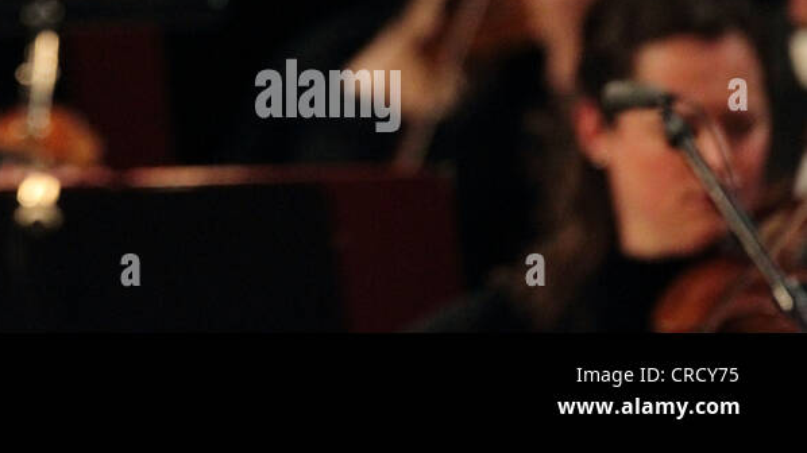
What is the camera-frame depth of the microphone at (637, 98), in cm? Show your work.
Edge pixels: (600, 102), (673, 97)
True size across the view ≈ 8.8 cm
Apparent size = √((673 - 600)² + (102 - 97)²) = 73 px
Focal length ≈ 4630 px
Depth = focal length × true size / apparent size = 4630 × 8.8 / 73 = 558.1 cm
